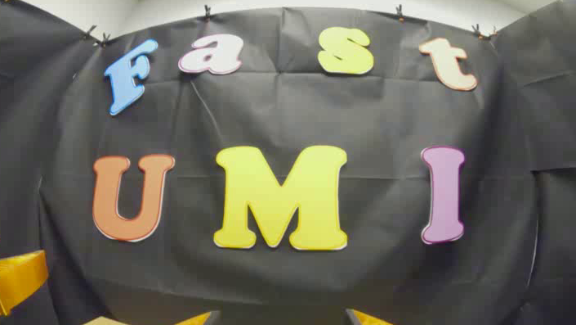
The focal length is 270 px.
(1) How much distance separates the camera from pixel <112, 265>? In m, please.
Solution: About 0.609 m.
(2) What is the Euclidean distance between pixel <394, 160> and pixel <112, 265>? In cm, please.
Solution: About 90.1 cm.
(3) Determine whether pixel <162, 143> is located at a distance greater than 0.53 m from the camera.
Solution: Yes.
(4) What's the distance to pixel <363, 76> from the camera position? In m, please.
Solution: About 0.750 m.
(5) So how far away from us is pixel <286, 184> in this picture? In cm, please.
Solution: About 67.7 cm.
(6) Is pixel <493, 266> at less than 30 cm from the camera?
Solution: No.
